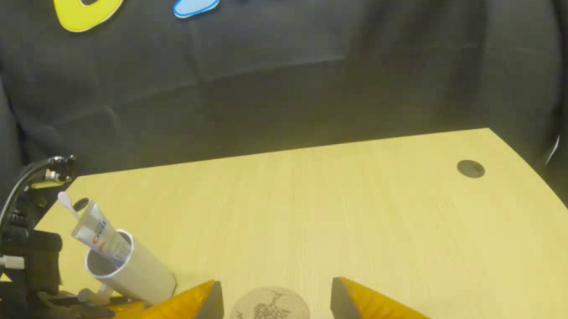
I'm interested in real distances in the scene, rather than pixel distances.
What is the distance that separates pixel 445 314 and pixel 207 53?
0.661 meters

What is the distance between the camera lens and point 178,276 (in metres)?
0.328

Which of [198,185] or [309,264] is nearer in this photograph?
[309,264]

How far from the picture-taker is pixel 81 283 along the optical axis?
314mm

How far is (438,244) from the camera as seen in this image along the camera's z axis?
11.78 inches

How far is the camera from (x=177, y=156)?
27.63 inches

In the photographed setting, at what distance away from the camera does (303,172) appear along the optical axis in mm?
512

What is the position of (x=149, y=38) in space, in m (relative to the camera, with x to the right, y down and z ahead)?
(-0.319, -0.334, 0.532)

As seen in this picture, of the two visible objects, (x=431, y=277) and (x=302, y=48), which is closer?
(x=431, y=277)

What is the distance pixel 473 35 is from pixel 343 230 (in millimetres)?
527

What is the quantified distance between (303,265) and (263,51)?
1.486 feet

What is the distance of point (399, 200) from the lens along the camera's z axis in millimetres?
391

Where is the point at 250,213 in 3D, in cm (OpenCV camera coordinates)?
(-5.5, 10.1, 43.2)

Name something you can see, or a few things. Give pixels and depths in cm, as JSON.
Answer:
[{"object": "cup", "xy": [133, 269], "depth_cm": 24.2}, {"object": "coaster", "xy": [269, 316], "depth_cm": 25.9}]

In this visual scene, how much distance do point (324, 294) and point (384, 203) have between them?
18.9 centimetres

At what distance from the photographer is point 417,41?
1.452ft

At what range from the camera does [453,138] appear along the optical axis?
508 millimetres

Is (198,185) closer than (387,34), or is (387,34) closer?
(387,34)
